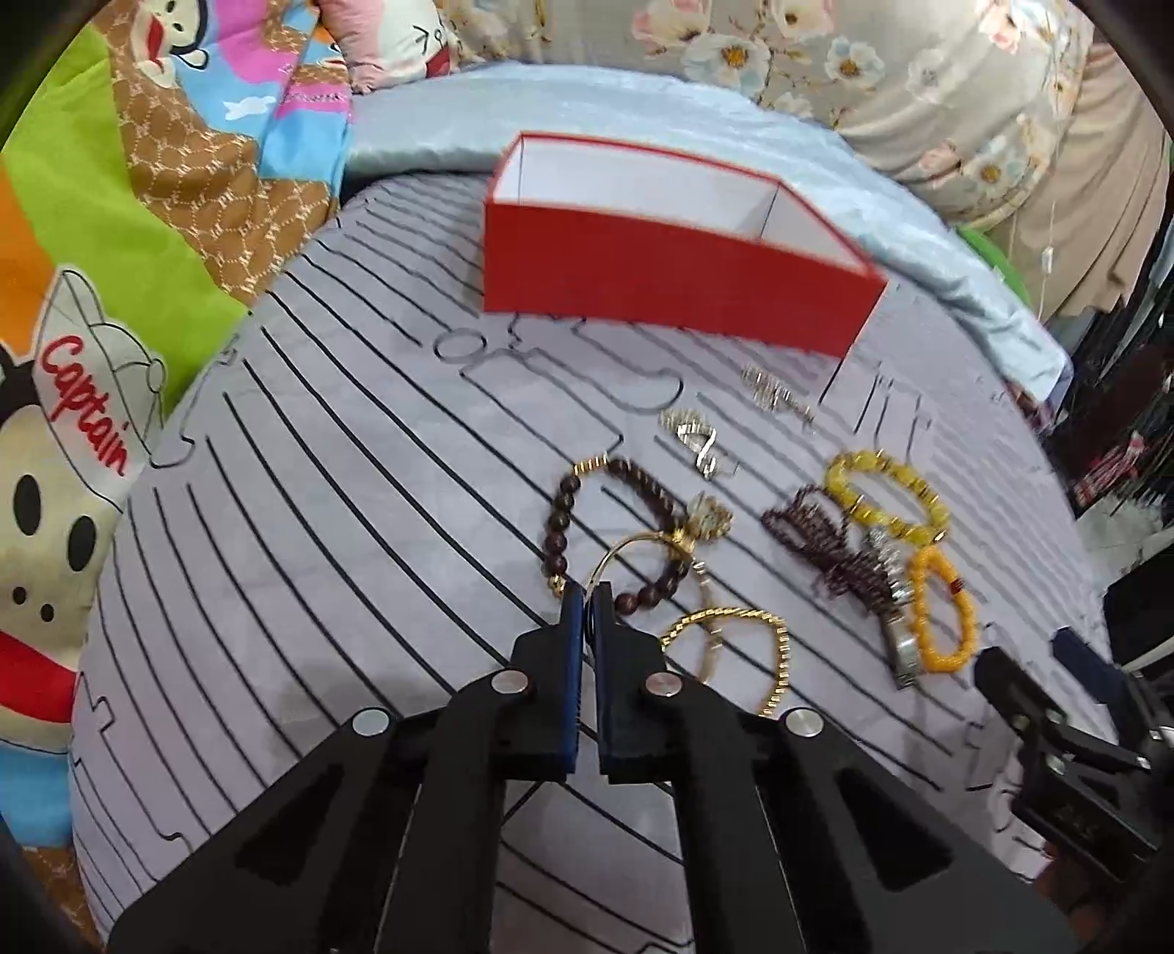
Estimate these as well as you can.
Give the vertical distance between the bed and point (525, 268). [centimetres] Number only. 2.7
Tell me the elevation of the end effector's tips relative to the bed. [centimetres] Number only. 2.0
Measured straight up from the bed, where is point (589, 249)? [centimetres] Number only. 4.2
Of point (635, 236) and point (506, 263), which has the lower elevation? point (506, 263)
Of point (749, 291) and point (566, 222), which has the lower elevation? point (749, 291)
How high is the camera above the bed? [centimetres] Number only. 14.6
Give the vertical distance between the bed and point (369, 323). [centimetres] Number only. 0.0
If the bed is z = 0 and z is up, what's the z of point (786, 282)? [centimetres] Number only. 4.5
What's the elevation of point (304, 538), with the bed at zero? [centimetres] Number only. 0.0
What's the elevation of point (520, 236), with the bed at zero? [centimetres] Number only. 4.6
